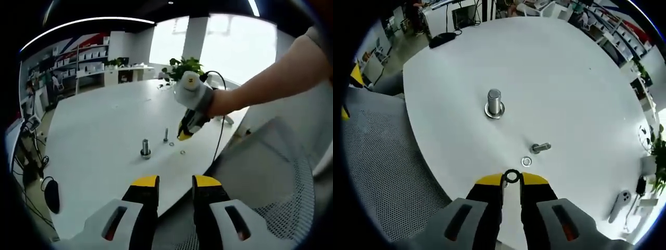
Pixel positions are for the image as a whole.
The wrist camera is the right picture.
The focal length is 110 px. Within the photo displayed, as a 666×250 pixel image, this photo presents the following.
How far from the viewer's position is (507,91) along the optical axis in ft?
0.760

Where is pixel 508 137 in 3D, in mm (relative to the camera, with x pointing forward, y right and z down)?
(203, 1, 22)

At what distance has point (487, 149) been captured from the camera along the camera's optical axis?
192mm

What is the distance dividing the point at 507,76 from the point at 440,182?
274 millimetres

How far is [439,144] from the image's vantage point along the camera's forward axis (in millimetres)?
183

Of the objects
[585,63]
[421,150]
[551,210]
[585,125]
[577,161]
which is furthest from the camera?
[585,63]

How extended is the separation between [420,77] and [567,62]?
47.8 centimetres

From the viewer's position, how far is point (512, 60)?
10.43 inches

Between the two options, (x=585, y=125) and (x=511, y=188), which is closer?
(x=511, y=188)

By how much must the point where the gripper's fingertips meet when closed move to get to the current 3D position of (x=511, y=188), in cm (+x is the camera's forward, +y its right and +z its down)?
(4.8, -0.6, 5.8)

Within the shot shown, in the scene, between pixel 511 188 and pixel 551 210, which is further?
pixel 511 188

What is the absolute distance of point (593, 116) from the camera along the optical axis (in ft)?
0.802

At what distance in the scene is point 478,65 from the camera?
0.249 metres

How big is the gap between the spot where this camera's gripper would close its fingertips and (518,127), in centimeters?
9.7

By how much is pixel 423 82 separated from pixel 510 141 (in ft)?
0.932

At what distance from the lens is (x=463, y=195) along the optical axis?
0.529 ft

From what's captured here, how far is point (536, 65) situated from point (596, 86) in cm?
24.2

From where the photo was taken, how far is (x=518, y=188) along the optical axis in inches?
6.97

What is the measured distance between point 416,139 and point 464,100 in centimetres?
14.3

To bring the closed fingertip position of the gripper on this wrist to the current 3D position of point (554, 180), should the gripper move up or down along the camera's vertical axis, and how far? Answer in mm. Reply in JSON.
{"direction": "down", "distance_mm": 54}

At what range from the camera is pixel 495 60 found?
25.9cm

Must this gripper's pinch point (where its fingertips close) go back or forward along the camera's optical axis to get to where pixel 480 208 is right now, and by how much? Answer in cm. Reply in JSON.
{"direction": "back", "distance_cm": 7.3}

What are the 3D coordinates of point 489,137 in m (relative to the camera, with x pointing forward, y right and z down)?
(0.199, -0.034, 0.022)

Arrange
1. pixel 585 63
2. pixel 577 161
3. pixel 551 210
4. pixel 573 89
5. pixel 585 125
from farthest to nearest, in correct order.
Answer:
pixel 585 63, pixel 573 89, pixel 585 125, pixel 577 161, pixel 551 210

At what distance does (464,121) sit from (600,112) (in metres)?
0.376

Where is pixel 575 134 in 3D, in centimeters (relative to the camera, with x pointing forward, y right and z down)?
(22.1, 15.6, 2.1)

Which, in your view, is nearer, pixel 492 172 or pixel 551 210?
pixel 551 210
